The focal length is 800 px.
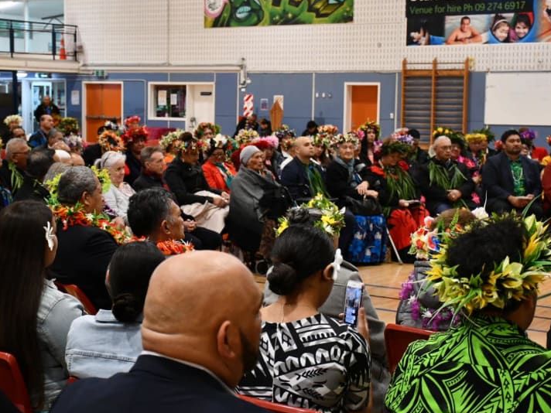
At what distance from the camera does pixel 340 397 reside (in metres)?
2.47

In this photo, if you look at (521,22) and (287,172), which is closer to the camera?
(287,172)

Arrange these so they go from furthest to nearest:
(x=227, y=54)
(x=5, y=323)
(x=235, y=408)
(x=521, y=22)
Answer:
(x=227, y=54) → (x=521, y=22) → (x=5, y=323) → (x=235, y=408)

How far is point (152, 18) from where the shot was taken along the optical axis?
18327 millimetres

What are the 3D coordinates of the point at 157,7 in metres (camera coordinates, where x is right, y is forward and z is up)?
(-2.71, 18.20, 4.57)

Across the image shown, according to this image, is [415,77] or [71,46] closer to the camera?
[415,77]

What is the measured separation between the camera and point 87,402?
4.61ft

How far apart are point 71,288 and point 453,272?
2.06 meters

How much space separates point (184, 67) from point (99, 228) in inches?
556

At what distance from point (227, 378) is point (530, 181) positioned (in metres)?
7.92

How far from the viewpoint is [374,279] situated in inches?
313

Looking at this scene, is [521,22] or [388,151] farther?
[521,22]

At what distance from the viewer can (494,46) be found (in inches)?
586

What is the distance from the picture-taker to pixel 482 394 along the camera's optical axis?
207cm

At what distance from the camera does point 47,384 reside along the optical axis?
2.93 meters

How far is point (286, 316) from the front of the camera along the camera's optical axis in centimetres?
261

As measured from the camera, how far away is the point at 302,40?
659 inches

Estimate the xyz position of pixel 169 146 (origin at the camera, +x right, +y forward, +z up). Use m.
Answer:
(-1.17, 8.77, 0.66)

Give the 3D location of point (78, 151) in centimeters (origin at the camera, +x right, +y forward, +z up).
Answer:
(-248, 1000, 70)

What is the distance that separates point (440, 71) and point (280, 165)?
685cm

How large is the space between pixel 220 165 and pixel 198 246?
195cm

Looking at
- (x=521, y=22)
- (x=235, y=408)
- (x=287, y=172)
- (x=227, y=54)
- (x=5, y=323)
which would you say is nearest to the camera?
(x=235, y=408)

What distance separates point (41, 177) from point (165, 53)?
12487mm
